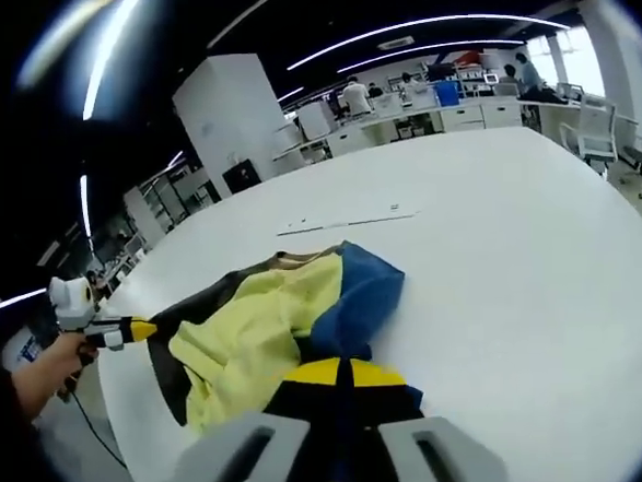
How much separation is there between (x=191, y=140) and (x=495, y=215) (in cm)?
355.6

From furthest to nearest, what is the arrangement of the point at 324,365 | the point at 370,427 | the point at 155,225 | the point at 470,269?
the point at 155,225, the point at 470,269, the point at 324,365, the point at 370,427

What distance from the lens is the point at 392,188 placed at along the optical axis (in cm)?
47.0

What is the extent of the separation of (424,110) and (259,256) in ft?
6.645

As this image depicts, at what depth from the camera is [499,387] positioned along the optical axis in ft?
0.347

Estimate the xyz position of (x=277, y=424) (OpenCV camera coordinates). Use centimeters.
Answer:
(-1.5, 5.5, 5.3)

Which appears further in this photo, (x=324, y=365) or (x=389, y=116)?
(x=389, y=116)

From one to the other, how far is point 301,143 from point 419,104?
1.327m

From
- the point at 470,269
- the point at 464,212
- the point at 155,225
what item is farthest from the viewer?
the point at 155,225

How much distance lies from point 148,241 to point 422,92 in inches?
252.82

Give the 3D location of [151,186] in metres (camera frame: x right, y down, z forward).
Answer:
(-4.650, -1.539, 4.919)

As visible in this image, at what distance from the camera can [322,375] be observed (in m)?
0.088

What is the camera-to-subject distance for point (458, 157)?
0.483 meters

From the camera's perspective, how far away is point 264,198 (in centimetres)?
89.4

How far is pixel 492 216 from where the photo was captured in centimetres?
26.1

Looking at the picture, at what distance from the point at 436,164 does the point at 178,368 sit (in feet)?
2.114

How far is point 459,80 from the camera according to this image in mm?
3699

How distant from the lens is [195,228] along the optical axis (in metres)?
1.109

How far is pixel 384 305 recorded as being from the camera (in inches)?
8.24

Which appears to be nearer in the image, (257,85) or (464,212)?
(464,212)

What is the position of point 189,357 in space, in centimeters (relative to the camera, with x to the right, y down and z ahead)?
(-16.5, 14.0, 22.4)

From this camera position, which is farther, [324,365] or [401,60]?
[401,60]

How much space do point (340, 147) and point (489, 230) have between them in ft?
7.111
